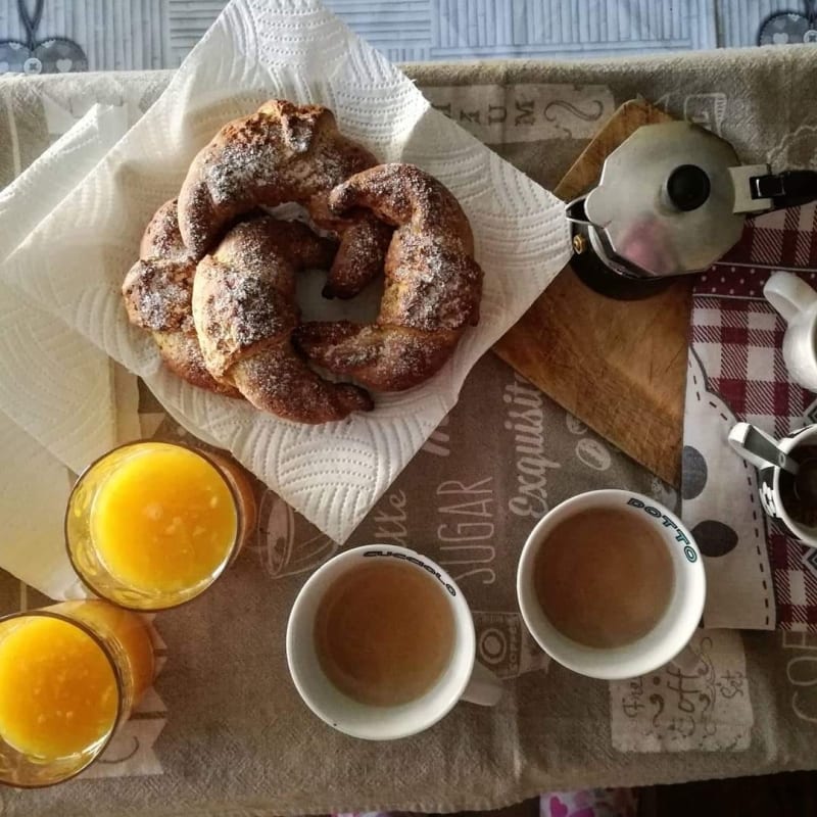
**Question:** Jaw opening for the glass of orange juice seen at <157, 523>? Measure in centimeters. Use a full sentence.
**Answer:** To grasp the glass of orange juice seen at <157, 523>, the gripper must open about 8.1cm.

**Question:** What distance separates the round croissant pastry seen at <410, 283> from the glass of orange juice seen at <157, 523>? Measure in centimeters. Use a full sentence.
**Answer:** As the crow flies, the round croissant pastry seen at <410, 283> to the glass of orange juice seen at <157, 523> is 16.7cm.

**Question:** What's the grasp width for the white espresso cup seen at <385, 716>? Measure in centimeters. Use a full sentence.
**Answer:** Side to side, the width of the white espresso cup seen at <385, 716> is about 9.2cm.

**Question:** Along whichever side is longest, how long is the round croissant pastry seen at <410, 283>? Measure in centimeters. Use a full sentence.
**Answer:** The actual length of the round croissant pastry seen at <410, 283> is close to 10.4cm.

